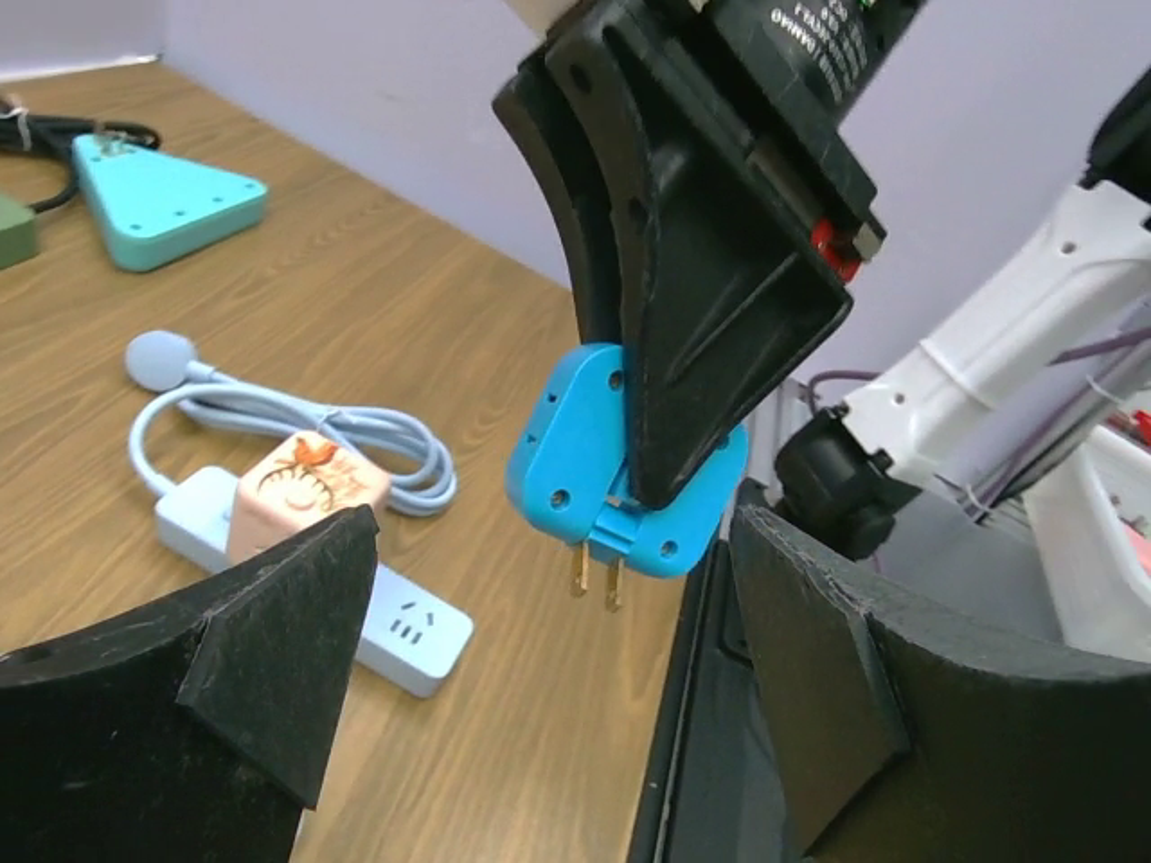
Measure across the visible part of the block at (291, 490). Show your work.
Physical size ≈ 6.7 cm
Endpoints: (234, 508), (375, 465)
Size in pixels = √((375 − 234)² + (508 − 465)²) = 147 px
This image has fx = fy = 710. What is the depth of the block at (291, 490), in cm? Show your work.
Distance from the camera = focal length × physical size ÷ size in pixels = 710 × 6.7 ÷ 147 = 32.4 cm
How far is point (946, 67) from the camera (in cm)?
59.5
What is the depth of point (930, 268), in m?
0.688
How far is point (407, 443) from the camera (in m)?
0.462
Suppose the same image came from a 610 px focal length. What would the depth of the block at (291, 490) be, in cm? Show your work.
Distance from the camera = focal length × physical size ÷ size in pixels = 610 × 6.7 ÷ 147 = 27.8 cm
